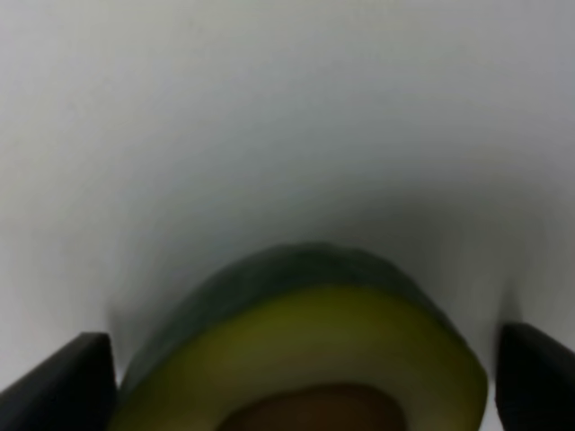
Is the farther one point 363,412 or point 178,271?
point 178,271

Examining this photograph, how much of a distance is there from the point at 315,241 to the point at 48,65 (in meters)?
0.065

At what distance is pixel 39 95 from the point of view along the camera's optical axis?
111mm

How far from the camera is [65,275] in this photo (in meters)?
0.127

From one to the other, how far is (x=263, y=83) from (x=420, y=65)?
3.1 cm

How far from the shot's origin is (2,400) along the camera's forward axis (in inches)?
3.30

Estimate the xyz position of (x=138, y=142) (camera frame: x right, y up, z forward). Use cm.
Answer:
(-3.1, 1.5, 11.4)

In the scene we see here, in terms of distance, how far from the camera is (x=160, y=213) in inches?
4.75

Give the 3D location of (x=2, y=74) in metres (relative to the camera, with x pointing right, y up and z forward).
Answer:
(-0.057, 0.028, 0.109)

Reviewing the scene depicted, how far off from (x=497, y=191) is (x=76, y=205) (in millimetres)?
90

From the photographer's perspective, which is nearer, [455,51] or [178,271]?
[455,51]

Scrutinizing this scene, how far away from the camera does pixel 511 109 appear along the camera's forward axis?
0.358 feet

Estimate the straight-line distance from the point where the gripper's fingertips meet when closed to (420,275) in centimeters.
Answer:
3.2

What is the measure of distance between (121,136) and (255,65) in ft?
0.104

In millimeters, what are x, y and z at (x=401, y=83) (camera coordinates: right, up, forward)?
(22, 26, 107)

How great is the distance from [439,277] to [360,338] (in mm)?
42

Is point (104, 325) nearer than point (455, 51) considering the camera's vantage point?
No

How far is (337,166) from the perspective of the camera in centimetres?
11.5

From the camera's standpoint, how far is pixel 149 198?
119 mm

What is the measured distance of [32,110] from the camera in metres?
0.112

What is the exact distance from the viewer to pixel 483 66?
10.6cm

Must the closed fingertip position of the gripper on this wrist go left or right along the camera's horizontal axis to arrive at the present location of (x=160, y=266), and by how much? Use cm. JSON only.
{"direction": "left", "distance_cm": 3.2}

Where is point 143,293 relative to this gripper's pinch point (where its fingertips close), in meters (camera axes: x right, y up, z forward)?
(-0.037, 0.012, 0.009)
